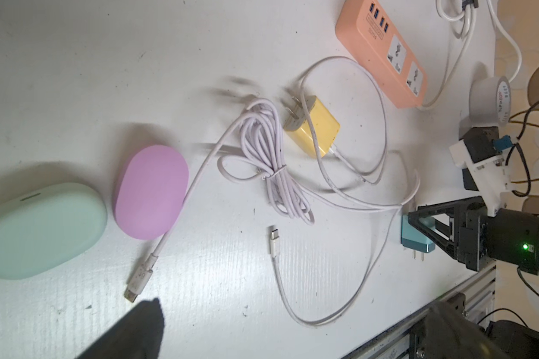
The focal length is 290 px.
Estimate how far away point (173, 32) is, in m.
0.22
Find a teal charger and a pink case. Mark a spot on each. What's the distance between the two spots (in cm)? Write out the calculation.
Teal charger: at (43, 227), depth ≈ 15.4 cm
Pink case: at (155, 177), depth ≈ 18.9 cm
Gap in the image plane ≈ 4.8 cm
Depth gap = 18.9 - 15.4 = 3.5 cm
Total distance = √(gap in the image plane² + depth gap²) = √(4.8² + 3.5²) = 5.9 cm
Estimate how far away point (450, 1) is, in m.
0.49
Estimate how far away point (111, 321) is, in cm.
19.8
